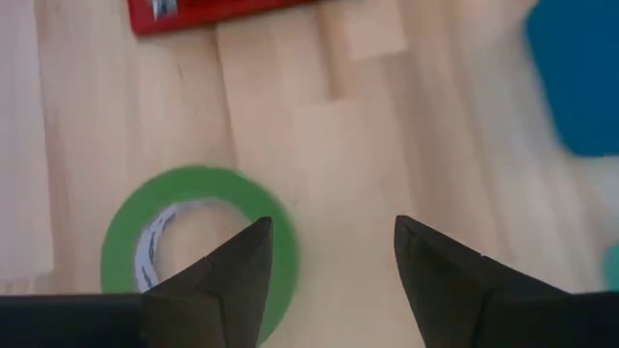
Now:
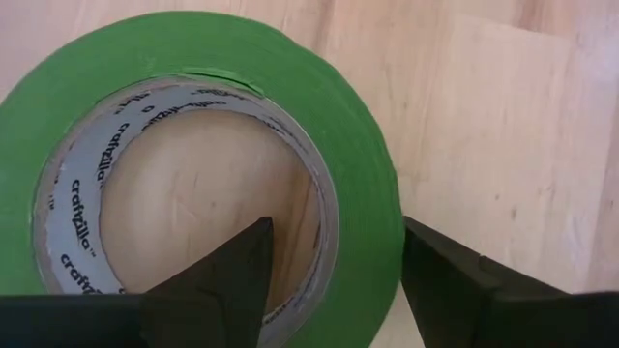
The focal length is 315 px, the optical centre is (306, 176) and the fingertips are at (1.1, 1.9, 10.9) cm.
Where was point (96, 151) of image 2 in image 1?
[145, 250]
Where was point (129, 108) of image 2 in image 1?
[153, 224]
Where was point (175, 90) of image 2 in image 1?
[169, 212]
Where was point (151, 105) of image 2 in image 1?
[161, 219]
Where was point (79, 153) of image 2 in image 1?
[139, 254]
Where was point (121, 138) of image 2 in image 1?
[154, 239]
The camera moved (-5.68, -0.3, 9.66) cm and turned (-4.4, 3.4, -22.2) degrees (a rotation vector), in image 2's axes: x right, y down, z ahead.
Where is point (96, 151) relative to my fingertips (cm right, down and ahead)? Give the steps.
Match in image 1: (145, 250)
Lens distortion: small, but there's too little parallax to triangulate reliably
Depth by eye ≈ 9.8 cm
Right of the camera = (x - centre x) × depth / focal length = (96 - 306) × 9.8 / 315 = -6.5 cm
Down from the camera = (y - centre y) × depth / focal length = (151 - 176) × 9.8 / 315 = -0.8 cm
From the fingertips = (right, down, depth) - fingertips = (-6.5, -0.8, 9.8) - (1.1, 1.9, 10.9) = (-7.6, -2.7, -1.1) cm
Would closing now pinch that exact spot? no
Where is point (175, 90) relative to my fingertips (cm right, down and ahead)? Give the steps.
Match in image 1: (169, 212)
Lens distortion: small
Without the rotation = (169, 212) rotated by (4.4, -3.4, 22.2) degrees = (148, 129)
Shift in y = 129 - 90 = 39 px
Pixels from centre = 129 - 176 = -47 px
Depth = (focal length × move down - pixels from centre × move ahead) / shift = (315 × (-0.3) - (-47) × 9.66) / 39 = (-94.5 - (-454.02)) / 39 = 359.52 / 39 = 9.2 cm
Right of the camera = (x - centre x) × depth / focal length = (175 - 306) × 9.2 / 315 = -3.8 cm
Down from the camera = (y - centre y) × depth / focal length = (90 - 176) × 9.2 / 315 = -2.5 cm
From the fingertips = (right, down, depth) - fingertips = (-3.8, -2.5, 9.2) - (1.1, 1.9, 10.9) = (-4.9, -4.4, -1.7) cm
Would closing now pinch that exact spot? no
